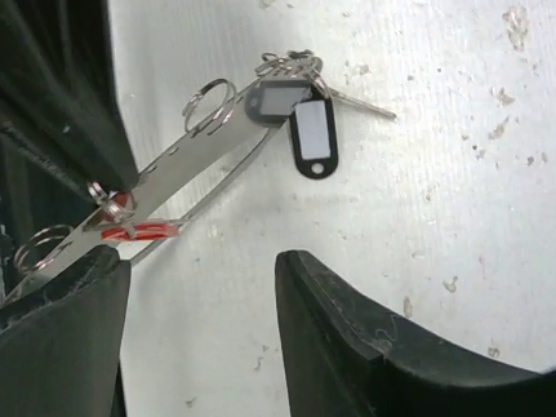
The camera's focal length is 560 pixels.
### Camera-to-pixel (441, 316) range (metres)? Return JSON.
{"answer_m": 0.29}

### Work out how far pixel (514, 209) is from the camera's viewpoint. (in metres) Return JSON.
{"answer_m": 0.29}

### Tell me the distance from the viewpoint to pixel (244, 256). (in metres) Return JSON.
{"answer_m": 0.30}

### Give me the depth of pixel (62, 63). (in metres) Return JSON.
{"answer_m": 0.15}

